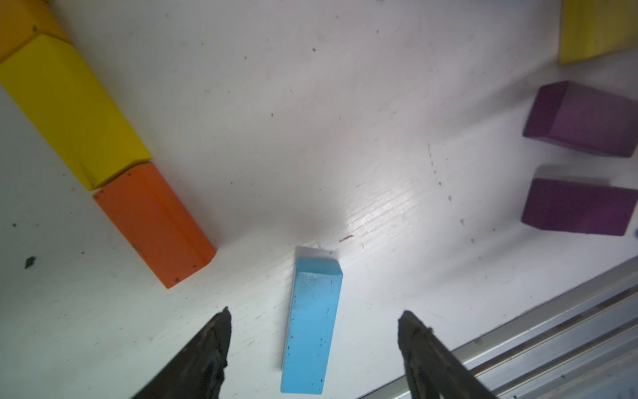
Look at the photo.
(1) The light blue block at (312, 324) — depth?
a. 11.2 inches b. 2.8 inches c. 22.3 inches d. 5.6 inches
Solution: d
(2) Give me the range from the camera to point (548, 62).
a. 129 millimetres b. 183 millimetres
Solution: a
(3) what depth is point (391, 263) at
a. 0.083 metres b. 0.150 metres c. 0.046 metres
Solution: b
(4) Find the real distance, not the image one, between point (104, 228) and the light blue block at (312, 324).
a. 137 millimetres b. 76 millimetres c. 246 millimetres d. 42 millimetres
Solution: a
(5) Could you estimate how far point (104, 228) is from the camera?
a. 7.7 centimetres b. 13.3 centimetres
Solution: b
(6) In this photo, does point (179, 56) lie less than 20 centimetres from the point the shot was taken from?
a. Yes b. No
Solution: a
